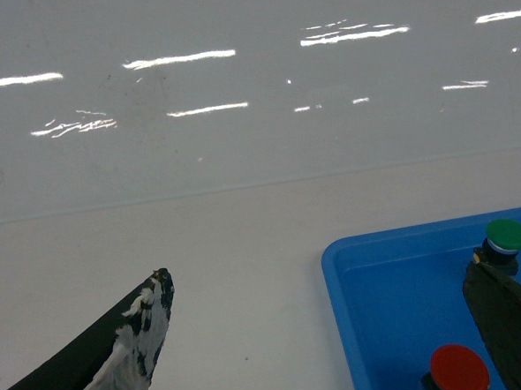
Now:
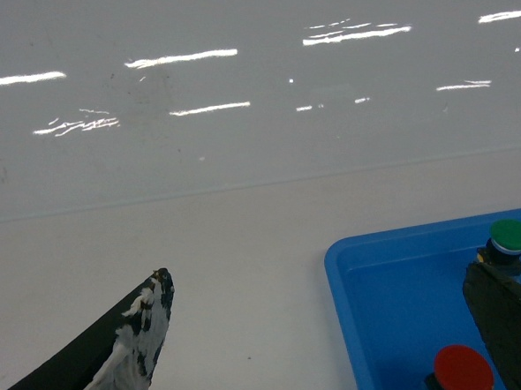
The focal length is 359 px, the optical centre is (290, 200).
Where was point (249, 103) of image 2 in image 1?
[246, 104]
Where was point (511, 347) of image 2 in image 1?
on the gripper
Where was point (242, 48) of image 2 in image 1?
[240, 48]
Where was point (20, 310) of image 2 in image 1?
[17, 311]
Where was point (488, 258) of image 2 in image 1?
[485, 258]
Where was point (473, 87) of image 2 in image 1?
[470, 88]
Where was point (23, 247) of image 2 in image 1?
[20, 248]
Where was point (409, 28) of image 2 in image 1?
[405, 29]
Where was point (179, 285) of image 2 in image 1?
[178, 286]
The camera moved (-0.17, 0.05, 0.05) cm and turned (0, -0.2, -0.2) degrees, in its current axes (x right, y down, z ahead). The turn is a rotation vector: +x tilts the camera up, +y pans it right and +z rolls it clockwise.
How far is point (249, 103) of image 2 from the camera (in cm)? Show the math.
Same point in image 1: (246, 104)
Lens distortion: small
With the camera's turn undone = (246, 104) rotated by (0, 0.2, 0.2) degrees = (248, 104)
Shift in x = 248 - 249 = -1 px, too small to triangulate
Depth ≈ 51.5 cm
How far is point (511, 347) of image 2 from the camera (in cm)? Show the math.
Same point in image 1: it moves with the camera, so can't triangulate
Depth ≈ 8.3 cm
